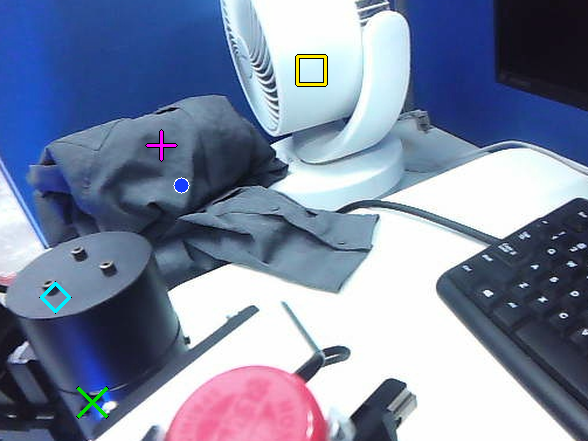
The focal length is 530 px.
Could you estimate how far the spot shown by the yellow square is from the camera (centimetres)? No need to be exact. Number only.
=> 55
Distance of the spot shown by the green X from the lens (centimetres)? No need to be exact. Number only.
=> 22
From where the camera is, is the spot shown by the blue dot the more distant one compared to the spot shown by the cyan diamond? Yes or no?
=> yes
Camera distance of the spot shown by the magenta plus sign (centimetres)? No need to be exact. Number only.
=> 53
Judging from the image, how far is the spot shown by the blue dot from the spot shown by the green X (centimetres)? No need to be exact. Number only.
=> 34
